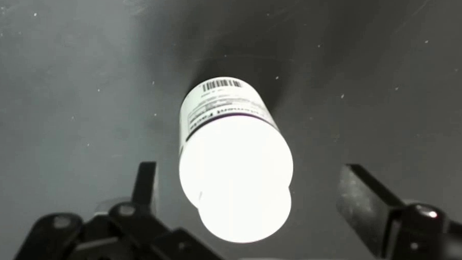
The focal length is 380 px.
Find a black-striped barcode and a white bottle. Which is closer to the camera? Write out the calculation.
Black-striped barcode: pixel (214, 84), depth ≈ 22.7 cm
White bottle: pixel (235, 155), depth ≈ 17.1 cm
Depths: 17.1 < 22.7
Closer to the camera: white bottle
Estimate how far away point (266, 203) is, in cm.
16.8
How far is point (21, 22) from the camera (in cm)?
22.6
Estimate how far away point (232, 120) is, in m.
0.178
